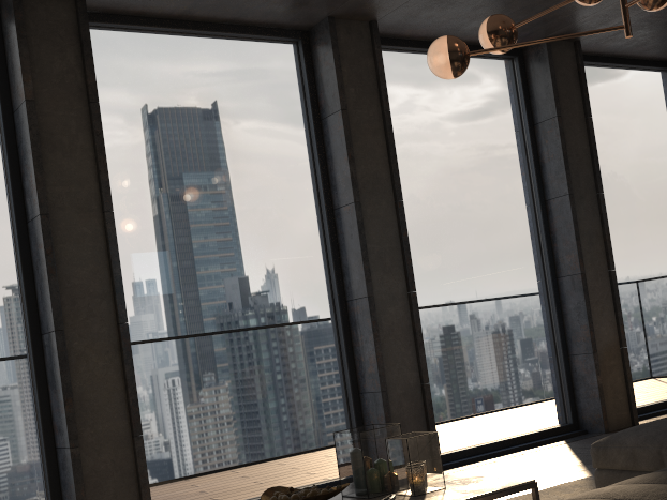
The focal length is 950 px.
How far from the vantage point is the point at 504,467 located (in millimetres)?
5948

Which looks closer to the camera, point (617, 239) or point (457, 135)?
point (457, 135)

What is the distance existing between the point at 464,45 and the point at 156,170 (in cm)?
226

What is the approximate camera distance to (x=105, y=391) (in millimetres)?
5036

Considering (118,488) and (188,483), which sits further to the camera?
(188,483)

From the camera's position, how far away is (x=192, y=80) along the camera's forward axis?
5.89m

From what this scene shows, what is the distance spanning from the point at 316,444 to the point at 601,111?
3.79m

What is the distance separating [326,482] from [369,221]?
1.67 m

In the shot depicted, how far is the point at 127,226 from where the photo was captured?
5528mm

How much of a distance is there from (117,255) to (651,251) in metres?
4.66

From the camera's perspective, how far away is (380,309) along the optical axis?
6.00 m

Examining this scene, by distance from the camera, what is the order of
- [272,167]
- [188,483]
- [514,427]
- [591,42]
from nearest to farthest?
[188,483]
[272,167]
[514,427]
[591,42]

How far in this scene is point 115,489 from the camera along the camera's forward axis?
498cm

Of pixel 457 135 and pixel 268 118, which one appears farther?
pixel 457 135

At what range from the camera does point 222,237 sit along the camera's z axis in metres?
5.82

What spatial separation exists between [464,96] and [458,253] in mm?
1185

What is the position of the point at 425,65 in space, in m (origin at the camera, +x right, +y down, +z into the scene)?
(0.66, -1.32, 6.85)

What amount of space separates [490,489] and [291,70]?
11.9 feet

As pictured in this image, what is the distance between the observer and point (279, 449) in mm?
5782

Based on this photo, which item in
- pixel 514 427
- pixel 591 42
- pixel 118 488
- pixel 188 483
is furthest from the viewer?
pixel 591 42

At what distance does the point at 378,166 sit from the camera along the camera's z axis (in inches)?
243

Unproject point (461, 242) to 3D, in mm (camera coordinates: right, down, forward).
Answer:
(922, -54, 6769)

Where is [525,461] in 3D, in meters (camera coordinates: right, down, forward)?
(1.25, 1.38, 6.03)
